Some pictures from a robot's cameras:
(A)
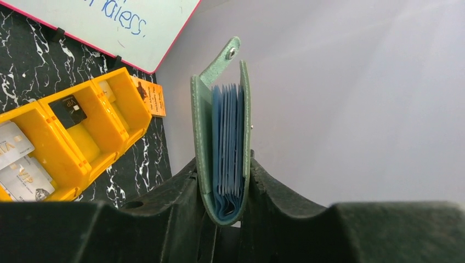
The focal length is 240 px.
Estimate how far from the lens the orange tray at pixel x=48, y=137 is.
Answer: roughly 38.4 cm
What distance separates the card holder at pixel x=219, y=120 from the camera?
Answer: roughly 11.5 cm
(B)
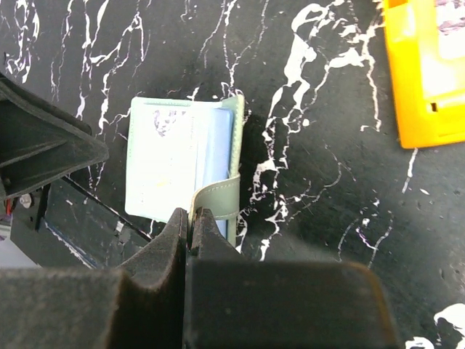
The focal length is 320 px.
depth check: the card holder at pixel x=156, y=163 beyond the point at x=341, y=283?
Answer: yes
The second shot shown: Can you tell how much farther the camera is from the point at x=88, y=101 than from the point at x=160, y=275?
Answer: roughly 23.7 cm
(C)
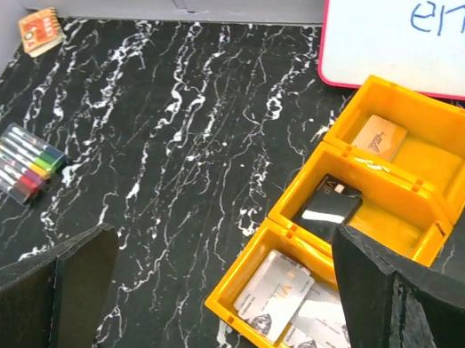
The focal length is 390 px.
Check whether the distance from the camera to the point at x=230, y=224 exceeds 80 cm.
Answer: no
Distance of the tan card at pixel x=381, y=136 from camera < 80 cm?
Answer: yes
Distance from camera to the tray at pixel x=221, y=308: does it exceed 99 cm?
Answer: no
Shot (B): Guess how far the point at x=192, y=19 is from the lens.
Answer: roughly 24.4 cm
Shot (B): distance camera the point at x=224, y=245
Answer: roughly 9.5 cm
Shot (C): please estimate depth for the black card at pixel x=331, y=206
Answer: roughly 48.6 cm
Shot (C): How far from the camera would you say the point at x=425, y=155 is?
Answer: roughly 51.3 cm
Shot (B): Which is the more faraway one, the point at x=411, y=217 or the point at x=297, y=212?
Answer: the point at x=297, y=212
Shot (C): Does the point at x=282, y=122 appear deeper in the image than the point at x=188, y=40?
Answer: no
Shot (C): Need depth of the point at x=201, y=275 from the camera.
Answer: roughly 50.7 cm
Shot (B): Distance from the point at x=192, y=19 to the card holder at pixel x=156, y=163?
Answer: roughly 11.7 cm
